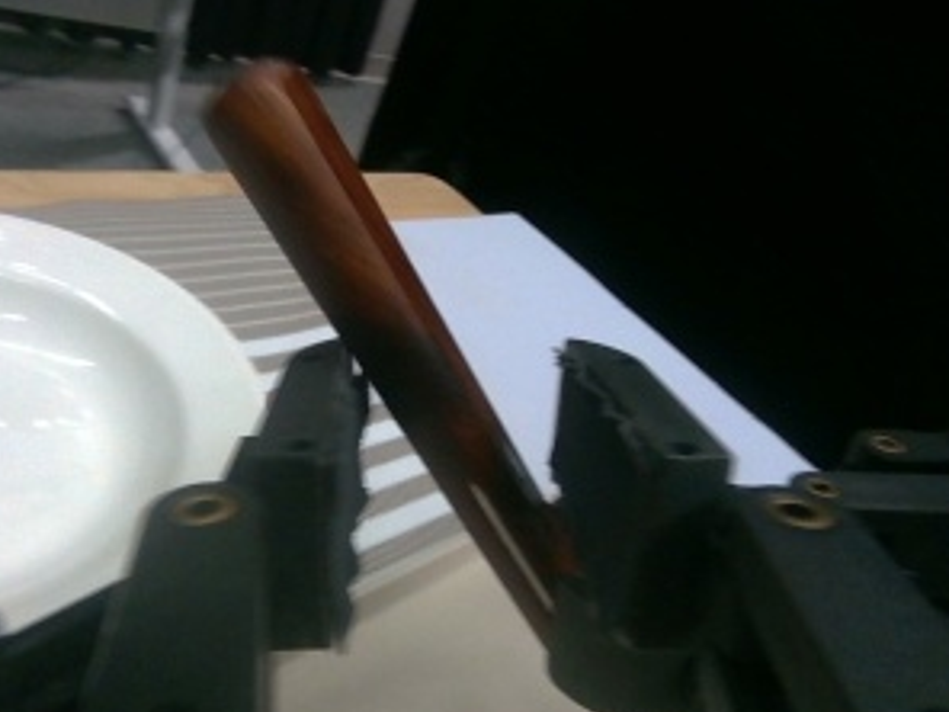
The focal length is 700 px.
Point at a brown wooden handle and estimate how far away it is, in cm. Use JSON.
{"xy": [267, 126], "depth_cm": 8.4}
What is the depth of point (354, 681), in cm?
23.5
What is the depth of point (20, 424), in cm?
25.5
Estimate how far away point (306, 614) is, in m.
0.077
